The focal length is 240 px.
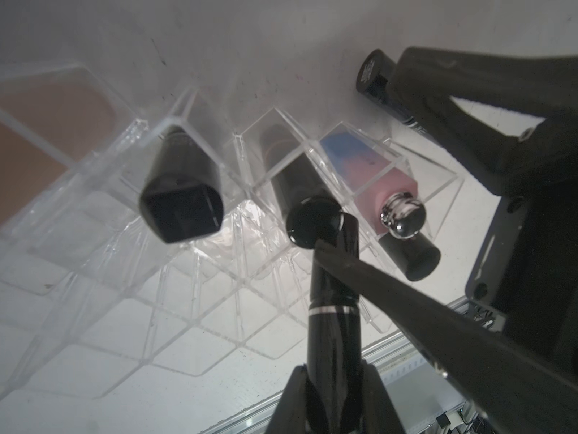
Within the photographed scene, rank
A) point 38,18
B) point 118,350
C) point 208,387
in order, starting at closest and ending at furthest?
point 38,18 < point 118,350 < point 208,387

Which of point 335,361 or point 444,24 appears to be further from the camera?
point 444,24

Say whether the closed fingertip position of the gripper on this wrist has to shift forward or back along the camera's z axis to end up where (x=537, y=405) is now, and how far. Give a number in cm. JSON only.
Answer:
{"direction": "back", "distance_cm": 4.6}

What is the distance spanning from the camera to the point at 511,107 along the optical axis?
0.207ft

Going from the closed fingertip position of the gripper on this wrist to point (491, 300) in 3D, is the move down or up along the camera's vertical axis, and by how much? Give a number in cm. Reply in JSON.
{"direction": "up", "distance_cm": 2.5}

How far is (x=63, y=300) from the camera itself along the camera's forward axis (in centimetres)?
16.5

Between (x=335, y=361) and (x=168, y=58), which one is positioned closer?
(x=335, y=361)

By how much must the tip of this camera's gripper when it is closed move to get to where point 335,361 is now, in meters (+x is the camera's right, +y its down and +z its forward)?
(0.001, -0.012, -0.014)

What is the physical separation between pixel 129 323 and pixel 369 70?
0.727 ft

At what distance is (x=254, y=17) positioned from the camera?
4.70 inches

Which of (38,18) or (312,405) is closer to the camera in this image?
(312,405)

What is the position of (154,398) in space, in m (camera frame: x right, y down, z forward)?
(-0.123, 0.159, 0.237)

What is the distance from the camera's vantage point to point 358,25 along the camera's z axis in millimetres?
128

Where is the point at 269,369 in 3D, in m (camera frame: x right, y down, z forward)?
(-0.020, 0.159, 0.265)

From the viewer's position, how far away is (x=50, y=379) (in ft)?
0.643

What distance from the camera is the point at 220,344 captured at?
224mm

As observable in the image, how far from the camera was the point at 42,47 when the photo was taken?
0.114 meters

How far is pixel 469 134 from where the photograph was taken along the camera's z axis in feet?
0.292

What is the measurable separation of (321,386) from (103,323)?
17.4 centimetres

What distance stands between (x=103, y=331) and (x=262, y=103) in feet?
0.596

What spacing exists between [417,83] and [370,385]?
0.095 m

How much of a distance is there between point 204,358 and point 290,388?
0.187m

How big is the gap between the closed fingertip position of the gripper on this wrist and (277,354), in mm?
187

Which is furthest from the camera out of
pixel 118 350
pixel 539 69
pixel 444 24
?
pixel 118 350

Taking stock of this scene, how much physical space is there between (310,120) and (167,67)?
7.2 cm

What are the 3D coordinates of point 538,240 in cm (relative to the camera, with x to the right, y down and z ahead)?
(10.0, 0.8, 8.2)

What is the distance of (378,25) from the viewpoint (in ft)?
0.425
